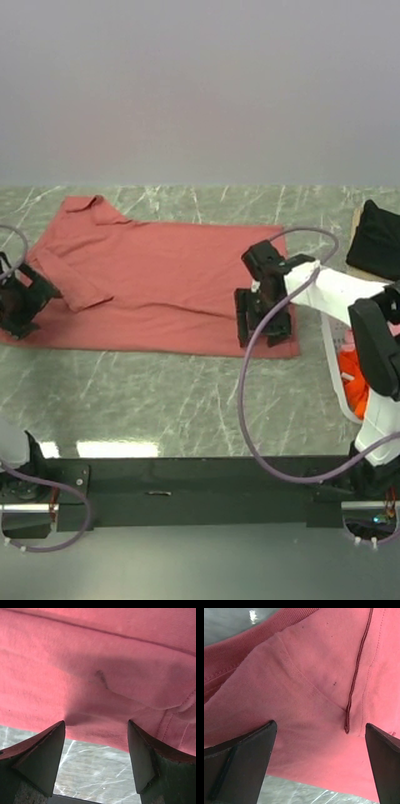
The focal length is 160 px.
left shift needed to align gripper with the cloth at [330, 681]?

no

If the end effector travels 4 inches straight along where it's pointed, does it stop short of the cloth at [330, 681]?

no

